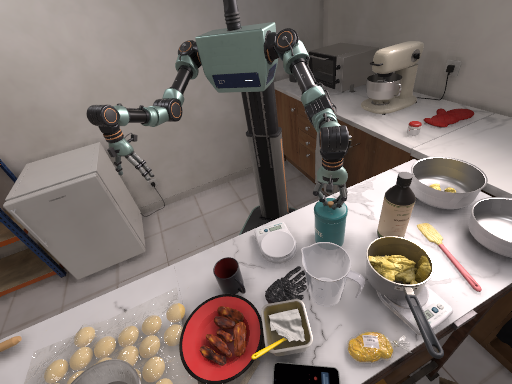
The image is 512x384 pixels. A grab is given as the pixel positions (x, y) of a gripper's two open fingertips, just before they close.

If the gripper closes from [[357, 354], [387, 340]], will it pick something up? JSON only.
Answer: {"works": false, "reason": "too_narrow"}

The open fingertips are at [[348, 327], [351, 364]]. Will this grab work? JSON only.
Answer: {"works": false, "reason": "off_balance"}

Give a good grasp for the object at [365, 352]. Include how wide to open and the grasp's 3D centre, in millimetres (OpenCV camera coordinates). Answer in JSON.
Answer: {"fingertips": [[369, 329], [375, 367]], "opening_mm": 90, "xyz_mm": [300, 400, 664]}

